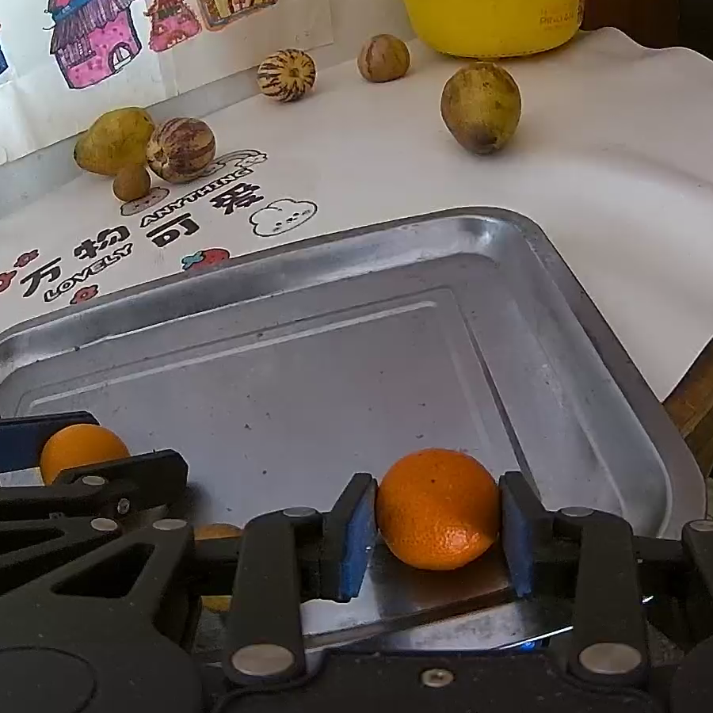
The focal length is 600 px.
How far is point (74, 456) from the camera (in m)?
0.167
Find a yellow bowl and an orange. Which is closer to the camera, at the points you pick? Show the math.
Yellow bowl: pixel (463, 9), depth ≈ 45.5 cm
Orange: pixel (437, 502), depth ≈ 13.3 cm
Comparison: 13.3 < 45.5
Answer: orange
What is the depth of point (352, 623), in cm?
15.2
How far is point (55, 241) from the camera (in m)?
0.363
